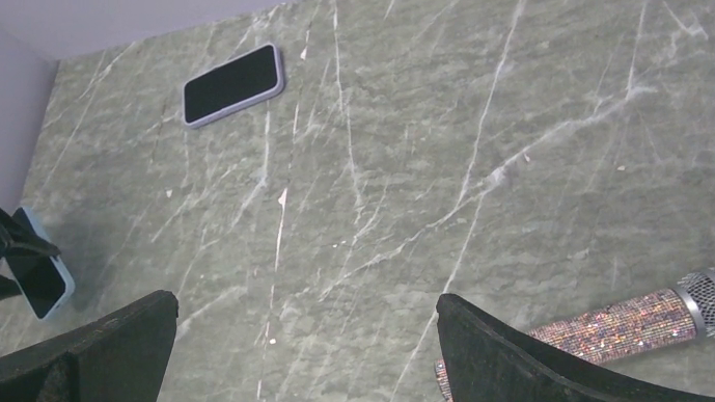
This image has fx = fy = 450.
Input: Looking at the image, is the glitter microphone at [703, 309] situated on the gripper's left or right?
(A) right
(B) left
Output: (A)
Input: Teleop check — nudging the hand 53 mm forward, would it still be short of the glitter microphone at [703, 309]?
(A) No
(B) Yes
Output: (B)
